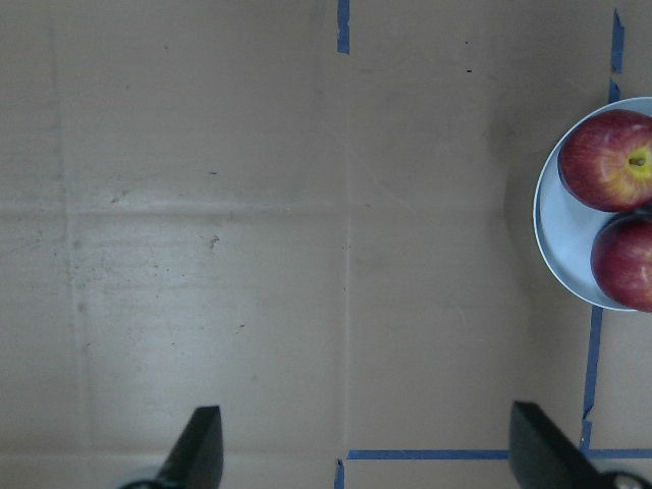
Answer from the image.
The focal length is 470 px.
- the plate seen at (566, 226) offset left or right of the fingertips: Right: 19.5 centimetres
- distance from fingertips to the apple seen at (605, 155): 29.3 centimetres
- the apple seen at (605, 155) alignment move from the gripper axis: Right: 18.9 centimetres / up: 10.4 centimetres
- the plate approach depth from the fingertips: 26.3 centimetres
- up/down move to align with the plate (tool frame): Up: 4.8 centimetres
